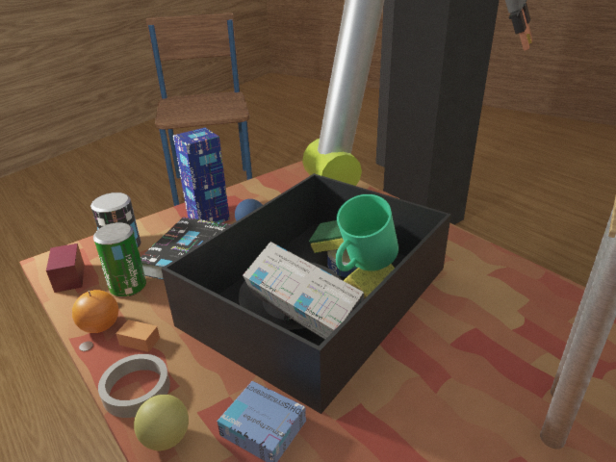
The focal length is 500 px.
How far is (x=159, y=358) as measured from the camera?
739mm

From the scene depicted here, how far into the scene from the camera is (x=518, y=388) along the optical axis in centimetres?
70.4

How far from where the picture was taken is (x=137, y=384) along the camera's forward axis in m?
0.73

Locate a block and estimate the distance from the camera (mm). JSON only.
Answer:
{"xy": [138, 335], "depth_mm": 779}

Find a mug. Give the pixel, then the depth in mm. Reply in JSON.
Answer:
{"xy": [365, 222], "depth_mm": 866}

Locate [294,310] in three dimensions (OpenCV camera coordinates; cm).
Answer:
(-2.1, 11.9, 74.9)

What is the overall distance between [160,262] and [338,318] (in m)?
0.40

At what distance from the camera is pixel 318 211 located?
1070 mm

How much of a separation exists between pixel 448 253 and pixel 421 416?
1.303 feet

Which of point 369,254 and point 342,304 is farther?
point 369,254

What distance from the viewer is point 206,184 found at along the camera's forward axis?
1.05 m

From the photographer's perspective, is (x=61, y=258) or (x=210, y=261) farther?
(x=61, y=258)

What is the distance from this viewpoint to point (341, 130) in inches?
40.97

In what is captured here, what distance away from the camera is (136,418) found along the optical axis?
0.62 meters

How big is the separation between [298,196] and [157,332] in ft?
1.25

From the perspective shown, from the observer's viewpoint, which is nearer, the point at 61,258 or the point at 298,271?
the point at 298,271

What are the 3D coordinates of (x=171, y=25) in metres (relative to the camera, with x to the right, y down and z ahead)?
(-0.667, -1.006, 2.443)

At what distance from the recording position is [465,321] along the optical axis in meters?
0.82

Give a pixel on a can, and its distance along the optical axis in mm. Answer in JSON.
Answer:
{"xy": [120, 259], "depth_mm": 854}

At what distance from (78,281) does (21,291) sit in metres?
1.32
